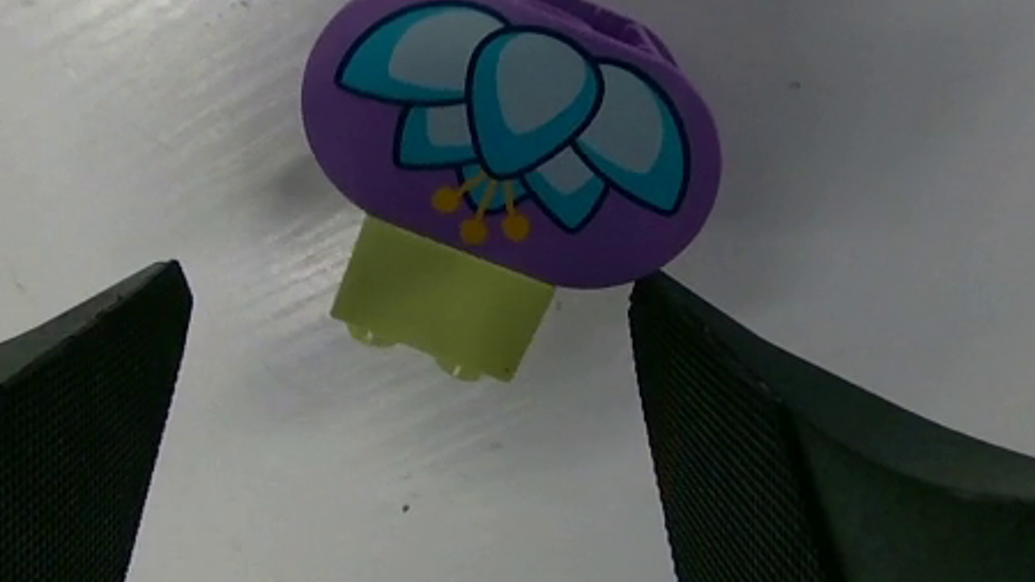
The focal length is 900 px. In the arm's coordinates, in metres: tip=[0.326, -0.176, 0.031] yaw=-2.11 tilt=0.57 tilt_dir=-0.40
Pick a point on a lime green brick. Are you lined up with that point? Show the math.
Lime green brick: at (445, 302)
Going straight down, the gripper lands at: (405, 285)
Gap right in the image: about 0.007 m
Gap up in the image: about 0.000 m
Image right, in the arm's axes = (cos(yaw), sin(yaw)) = (cos(-2.11), sin(-2.11)) = (-0.513, -0.858)
Image up, in the arm's axes = (-sin(yaw), cos(yaw)) = (0.858, -0.513)
Move = gap right * image right + gap up * image up = 0.007 * (-0.513, -0.858) + 0.000 * (0.858, -0.513) = (-0.004, -0.006) m
Goal = tip + move = (0.326, -0.176) + (-0.004, -0.006) = (0.322, -0.182) m
Distance to move = sqrt((-0.004)^2 + (-0.006)^2) = 0.007 m
Lined up (within 0.02 m)? 0.007 < 0.02, so yes
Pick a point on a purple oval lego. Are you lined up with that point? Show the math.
Purple oval lego: at (516, 116)
Going straight down, the gripper lands at: (405, 285)
Gap right in the image: about 0.017 m
Gap up in the image: about 0.031 m
Image right, in the arm's axes = (cos(yaw), sin(yaw)) = (cos(-2.11), sin(-2.11)) = (-0.513, -0.858)
Image up, in the arm's axes = (-sin(yaw), cos(yaw)) = (0.858, -0.513)
Move = gap right * image right + gap up * image up = 0.017 * (-0.513, -0.858) + 0.031 * (0.858, -0.513) = (0.018, -0.030) m
Goal = tip + move = (0.326, -0.176) + (0.018, -0.030) = (0.344, -0.206) m
Distance to move = sqrt(0.018^2 + (-0.030)^2) = 0.035 m
Lined up (within 0.02 m)? 0.035 >= 0.02, so no
